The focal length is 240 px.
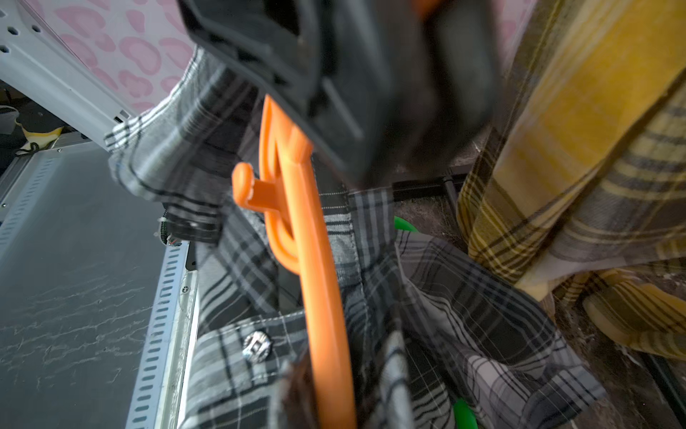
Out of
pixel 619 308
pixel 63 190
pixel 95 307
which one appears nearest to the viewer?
pixel 619 308

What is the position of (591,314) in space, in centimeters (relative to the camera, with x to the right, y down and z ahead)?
(32.7, 12.1, 31.2)

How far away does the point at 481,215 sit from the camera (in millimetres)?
193

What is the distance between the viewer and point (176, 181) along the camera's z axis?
13.0cm

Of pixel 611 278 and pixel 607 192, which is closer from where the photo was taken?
pixel 607 192

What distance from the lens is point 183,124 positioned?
0.376 ft

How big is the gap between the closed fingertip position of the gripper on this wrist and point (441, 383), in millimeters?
39

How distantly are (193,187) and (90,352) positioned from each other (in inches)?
17.04

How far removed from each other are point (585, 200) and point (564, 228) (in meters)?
0.023

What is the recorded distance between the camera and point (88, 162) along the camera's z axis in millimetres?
577

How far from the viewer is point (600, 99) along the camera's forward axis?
0.101 meters

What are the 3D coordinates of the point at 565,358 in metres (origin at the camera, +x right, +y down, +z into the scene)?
(0.199, 0.118, 0.212)

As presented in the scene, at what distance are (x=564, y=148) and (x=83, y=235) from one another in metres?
0.720

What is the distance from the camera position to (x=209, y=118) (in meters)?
0.114

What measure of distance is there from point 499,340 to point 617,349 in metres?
0.258

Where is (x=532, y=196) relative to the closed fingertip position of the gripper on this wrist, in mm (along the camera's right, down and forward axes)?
(116, -62, 50)

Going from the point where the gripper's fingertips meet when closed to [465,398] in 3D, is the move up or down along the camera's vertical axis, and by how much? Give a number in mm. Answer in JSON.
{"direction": "down", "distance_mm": 102}

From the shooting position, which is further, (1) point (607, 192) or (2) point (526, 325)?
(2) point (526, 325)

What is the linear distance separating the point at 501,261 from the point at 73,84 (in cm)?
45.7

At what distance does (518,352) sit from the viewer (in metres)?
0.205

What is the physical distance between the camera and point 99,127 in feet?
0.922

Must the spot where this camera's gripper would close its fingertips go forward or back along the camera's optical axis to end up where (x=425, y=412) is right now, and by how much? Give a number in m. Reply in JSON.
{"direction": "back", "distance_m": 0.018}

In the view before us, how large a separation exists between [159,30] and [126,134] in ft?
1.755

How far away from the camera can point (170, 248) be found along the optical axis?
442 millimetres

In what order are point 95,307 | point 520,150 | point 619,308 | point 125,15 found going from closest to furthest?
point 520,150 < point 619,308 < point 95,307 < point 125,15

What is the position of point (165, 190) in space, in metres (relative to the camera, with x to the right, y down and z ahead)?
(-0.096, -0.013, 0.131)

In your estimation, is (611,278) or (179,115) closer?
(179,115)
